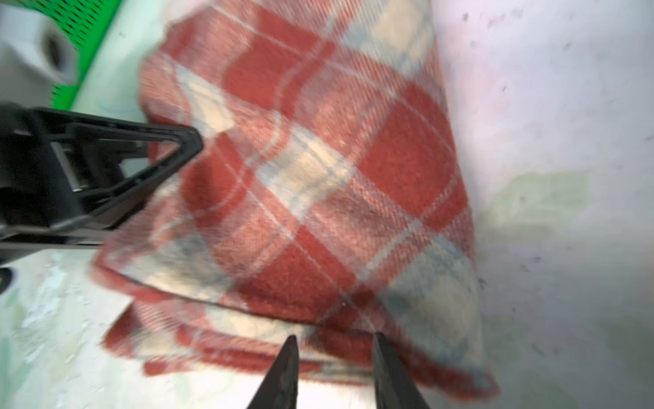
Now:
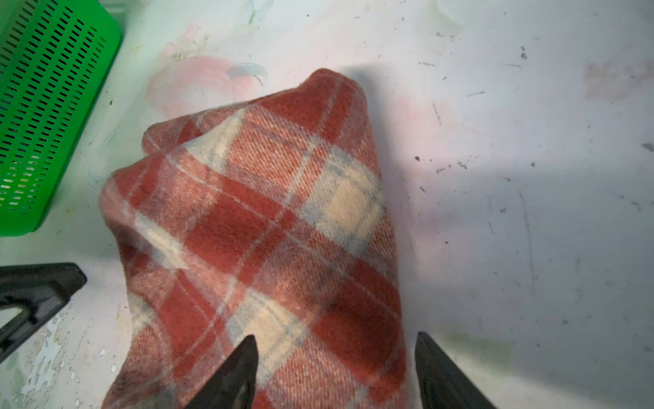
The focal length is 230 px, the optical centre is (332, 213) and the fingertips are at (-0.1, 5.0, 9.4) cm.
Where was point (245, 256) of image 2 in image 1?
[283, 85]
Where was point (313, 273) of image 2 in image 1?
[358, 94]
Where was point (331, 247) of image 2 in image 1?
[378, 68]
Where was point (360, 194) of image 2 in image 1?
[413, 10]
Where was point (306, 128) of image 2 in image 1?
out of view
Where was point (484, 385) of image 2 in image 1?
[557, 219]
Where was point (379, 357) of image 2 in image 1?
[437, 183]
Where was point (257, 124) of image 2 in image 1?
out of view
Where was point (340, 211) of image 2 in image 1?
[389, 28]
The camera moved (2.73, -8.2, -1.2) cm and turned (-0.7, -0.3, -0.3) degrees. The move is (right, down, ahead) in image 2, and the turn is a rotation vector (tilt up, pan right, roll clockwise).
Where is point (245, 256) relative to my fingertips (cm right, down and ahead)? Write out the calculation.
Match in image 1: (283, 85)
Lens distortion: small
Corrected for the turn = (283, 85) rotated by (0.7, 0.3, 0.3) degrees = (285, 81)
Shift in y = 81 − 256 = -175 px
Pixels from centre = 81 − 213 = -132 px
Depth = (focal length × move down − pixels from centre × move ahead) ÷ shift = (230 × (-8.2) − (-132) × (-1.2)) ÷ (-175) = (-1886 − 158.4) ÷ (-175) = -2044.4 ÷ (-175) = 11.7 cm
Right of the camera = (x − centre x) × depth ÷ focal length = (245 − 332) × 11.7 ÷ 230 = -4.4 cm
Down from the camera = (y − centre y) × depth ÷ focal length = (256 − 213) × 11.7 ÷ 230 = 2.2 cm
Offset = (right, down, depth) − fingertips = (-4.4, 2.2, 11.7) − (-0.1, 5.0, 9.4) = (-4.3, -2.8, 2.3) cm
Would the fingertips close on that exact spot? no
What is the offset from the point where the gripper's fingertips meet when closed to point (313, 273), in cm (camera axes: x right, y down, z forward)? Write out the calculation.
Match in image 1: (358, 94)
Lens distortion: small
Corrected for the turn = (358, 94) rotated by (0.7, 0.3, 0.3) degrees = (360, 90)
Shift in y = 90 − 273 = -183 px
Pixels from centre = 90 − 213 = -123 px
Depth = (focal length × move down − pixels from centre × move ahead) ÷ shift = (230 × (-8.2) − (-123) × (-1.2)) ÷ (-183) = (-1886 − 147.6) ÷ (-183) = -2033.6 ÷ (-183) = 11.1 cm
Right of the camera ≈ -0.9 cm
Down from the camera ≈ 2.7 cm
Offset = (right, down, depth) − fingertips = (-0.9, 2.7, 11.1) − (-0.1, 5.0, 9.4) = (-0.8, -2.3, 1.7) cm
Would the fingertips close on that exact spot? no
